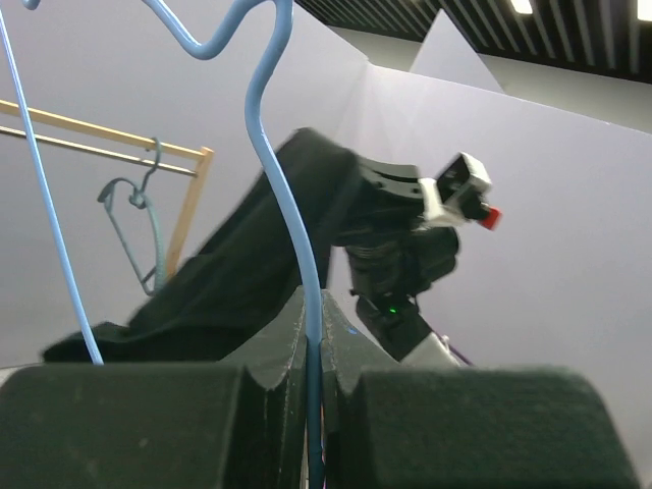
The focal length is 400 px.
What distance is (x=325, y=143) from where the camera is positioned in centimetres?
32.2

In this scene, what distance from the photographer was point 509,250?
0.89m

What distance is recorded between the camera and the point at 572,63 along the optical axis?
11.471 ft

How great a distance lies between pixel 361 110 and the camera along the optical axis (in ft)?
3.92

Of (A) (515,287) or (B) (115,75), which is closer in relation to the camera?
(B) (115,75)

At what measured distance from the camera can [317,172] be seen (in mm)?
318

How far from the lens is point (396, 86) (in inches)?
44.21

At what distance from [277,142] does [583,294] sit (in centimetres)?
82.1

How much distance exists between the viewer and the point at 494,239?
0.91 meters

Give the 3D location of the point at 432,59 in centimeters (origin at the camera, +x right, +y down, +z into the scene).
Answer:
(42.2, -69.5, 146.2)

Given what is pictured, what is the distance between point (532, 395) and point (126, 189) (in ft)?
3.19

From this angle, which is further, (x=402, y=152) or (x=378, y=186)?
(x=402, y=152)

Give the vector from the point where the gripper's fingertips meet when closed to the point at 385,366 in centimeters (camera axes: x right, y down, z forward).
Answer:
(1.4, 0.5, -7.2)

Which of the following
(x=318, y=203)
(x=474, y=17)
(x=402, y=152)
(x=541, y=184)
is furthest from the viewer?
(x=474, y=17)

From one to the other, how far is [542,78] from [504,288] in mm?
3632

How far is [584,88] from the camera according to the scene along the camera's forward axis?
3.43 meters

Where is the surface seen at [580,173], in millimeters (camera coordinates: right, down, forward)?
(539, -153, 812)

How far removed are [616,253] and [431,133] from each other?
1.634ft

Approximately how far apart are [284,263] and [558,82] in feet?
13.86

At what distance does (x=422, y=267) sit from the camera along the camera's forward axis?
0.43m

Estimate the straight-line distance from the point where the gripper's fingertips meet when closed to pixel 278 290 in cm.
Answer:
14.9

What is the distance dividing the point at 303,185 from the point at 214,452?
29.5cm

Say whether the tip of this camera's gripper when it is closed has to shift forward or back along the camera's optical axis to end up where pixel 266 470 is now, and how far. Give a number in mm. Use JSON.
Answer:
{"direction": "back", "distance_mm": 100}

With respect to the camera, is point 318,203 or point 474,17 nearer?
point 318,203

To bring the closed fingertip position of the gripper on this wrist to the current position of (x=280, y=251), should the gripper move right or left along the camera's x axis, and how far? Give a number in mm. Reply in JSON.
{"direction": "left", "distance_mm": 26}

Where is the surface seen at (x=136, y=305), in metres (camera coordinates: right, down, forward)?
(-0.474, 0.148, 1.035)

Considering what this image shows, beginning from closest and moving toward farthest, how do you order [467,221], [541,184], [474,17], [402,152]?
[467,221]
[541,184]
[402,152]
[474,17]
